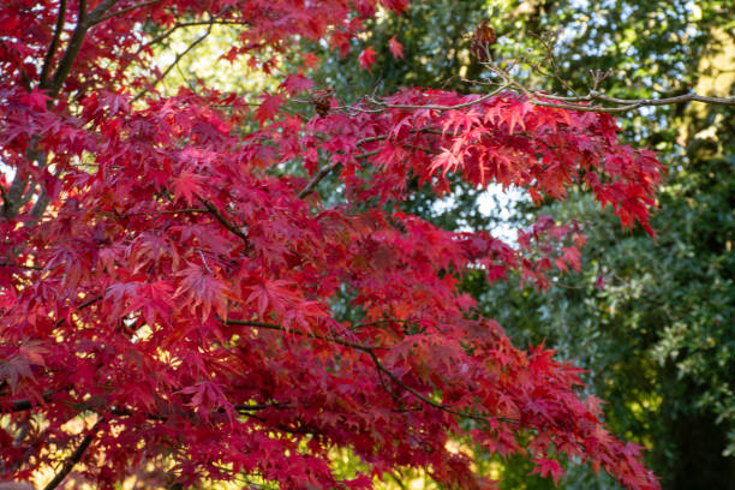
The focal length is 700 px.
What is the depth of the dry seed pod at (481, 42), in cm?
221.5
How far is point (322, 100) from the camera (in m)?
2.443
